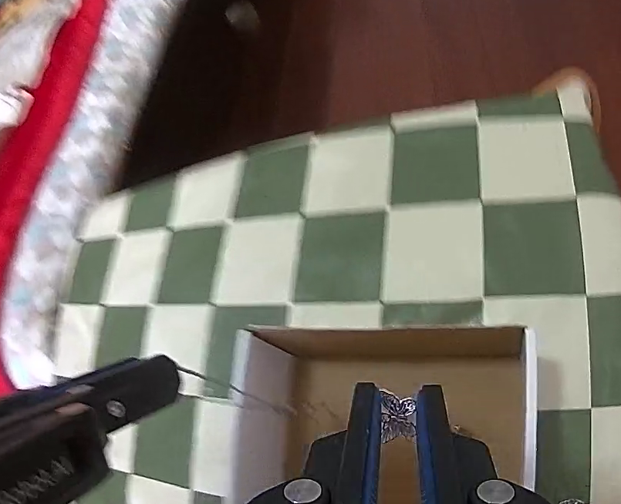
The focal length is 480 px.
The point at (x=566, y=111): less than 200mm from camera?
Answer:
no
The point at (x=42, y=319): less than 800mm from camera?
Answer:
yes
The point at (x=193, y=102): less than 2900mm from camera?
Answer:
yes
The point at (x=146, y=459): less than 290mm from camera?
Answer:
no
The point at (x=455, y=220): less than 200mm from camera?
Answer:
no
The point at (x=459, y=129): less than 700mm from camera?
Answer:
yes
